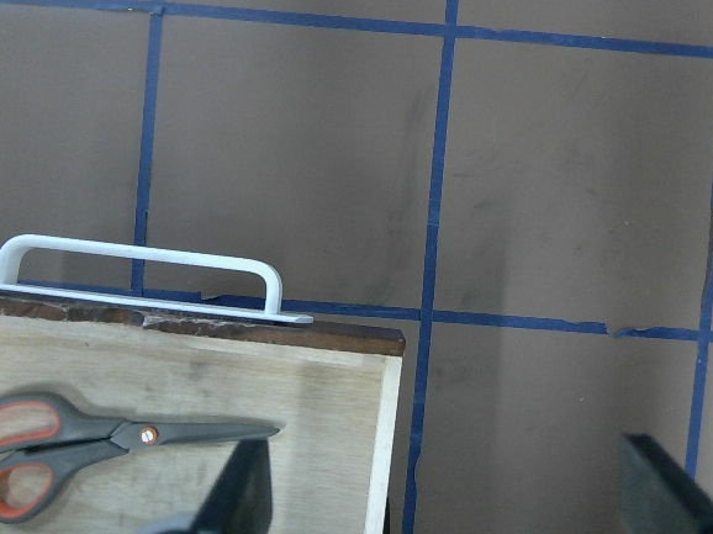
Input: Please give the horizontal and the vertical move that line up the jaws with the handle @ (15, 249). In cm, please. No need to be exact.
Output: Left 24cm, up 4cm
Input: After a 10cm push forward along its pointing axis, is the end effector still shy of the blade @ (136, 435)? Yes or no?
Output: Yes
Input: whats the distance to the scissors from the gripper fingers
In cm, please. No need to be exact.
Output: 31cm
Input: how far forward along the tool axis is the handle @ (15, 249) relative to the finger tips
In cm, please. No need to be exact.
Output: 18cm
Input: You're trying to reach the blade @ (136, 435). Move left or right?
Output: Left
